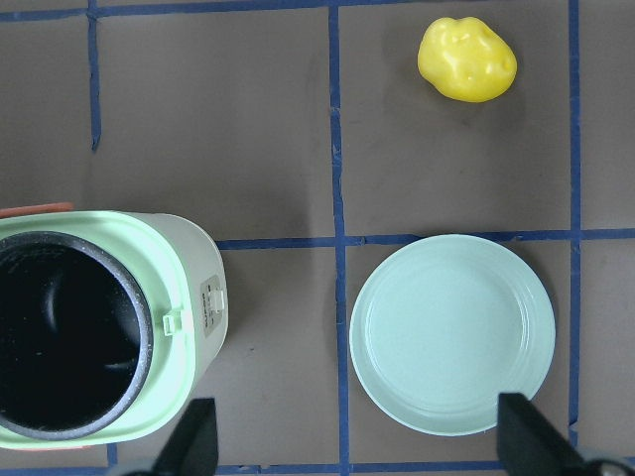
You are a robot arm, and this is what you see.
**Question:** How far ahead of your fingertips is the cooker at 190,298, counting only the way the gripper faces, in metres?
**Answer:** 0.157

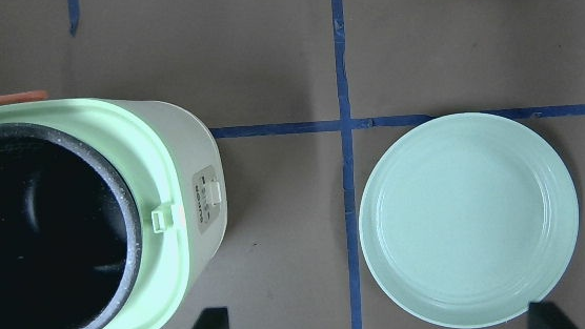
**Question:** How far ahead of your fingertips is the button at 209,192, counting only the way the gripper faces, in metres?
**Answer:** 0.220

